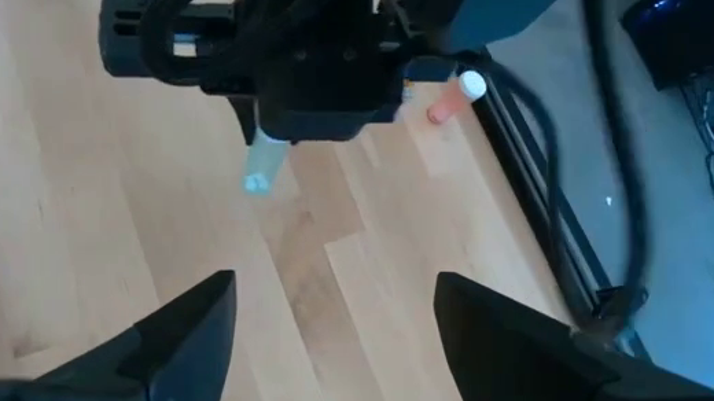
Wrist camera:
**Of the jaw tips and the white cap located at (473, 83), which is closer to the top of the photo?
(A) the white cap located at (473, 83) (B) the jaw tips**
A

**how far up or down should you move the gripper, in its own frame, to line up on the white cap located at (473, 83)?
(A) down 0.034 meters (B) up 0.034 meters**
B

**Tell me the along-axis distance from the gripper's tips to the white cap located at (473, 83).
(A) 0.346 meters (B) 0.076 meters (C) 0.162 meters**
A

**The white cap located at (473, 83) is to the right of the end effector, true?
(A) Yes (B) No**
A

